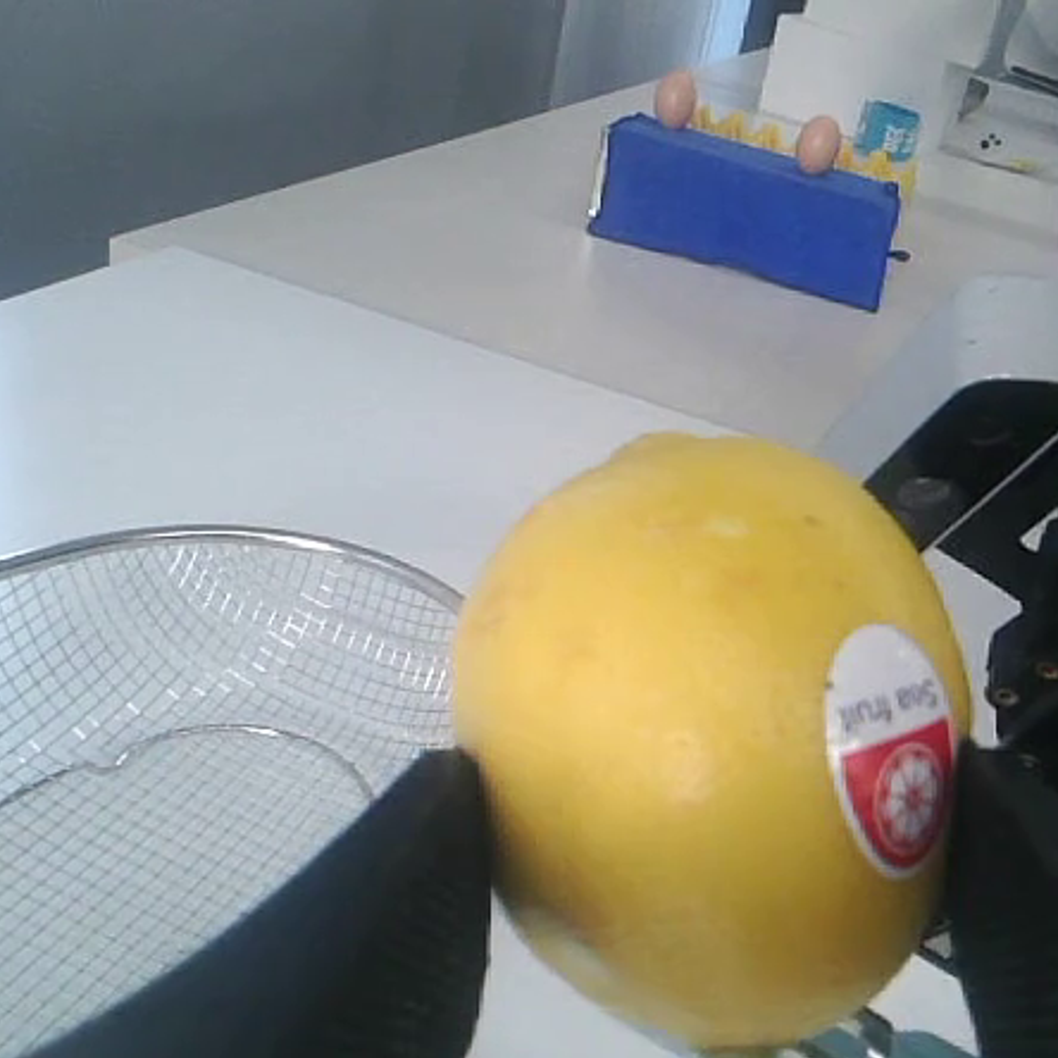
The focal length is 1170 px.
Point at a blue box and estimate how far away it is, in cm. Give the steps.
Pixel: (742, 203)
Edge pixels: (601, 171), (888, 249)
Apparent size = √((888 - 601)² + (249 - 171)²) = 297 px
Real size ≈ 28.0 cm
Distance = focal length · real size / apparent size = 1170 · 28.0 / 297 = 110.3 cm
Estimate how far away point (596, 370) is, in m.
0.831
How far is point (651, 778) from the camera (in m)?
0.101
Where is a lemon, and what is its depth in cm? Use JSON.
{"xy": [682, 716], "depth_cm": 10.2}
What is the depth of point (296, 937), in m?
0.081
